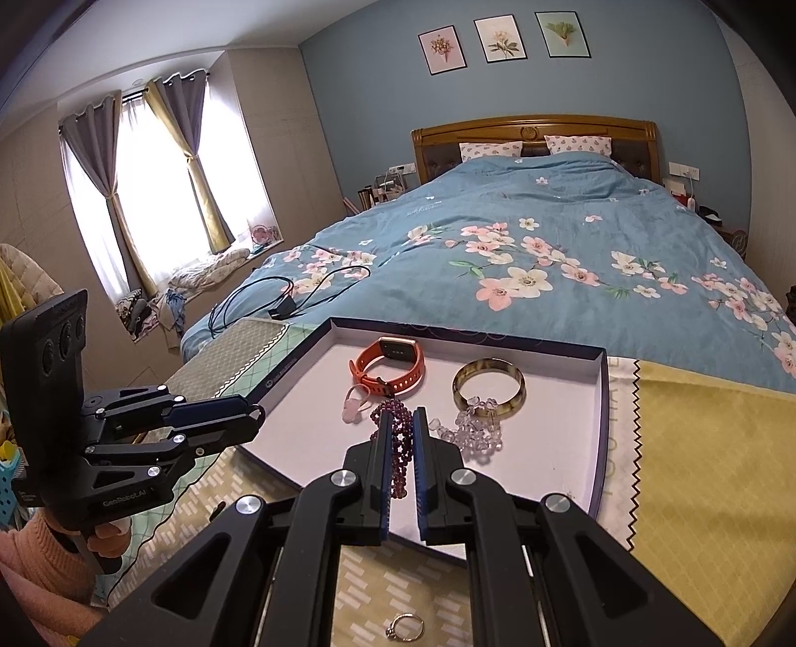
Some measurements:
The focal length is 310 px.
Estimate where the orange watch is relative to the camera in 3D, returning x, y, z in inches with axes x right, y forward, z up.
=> [-0.1, 11.7, -0.2]
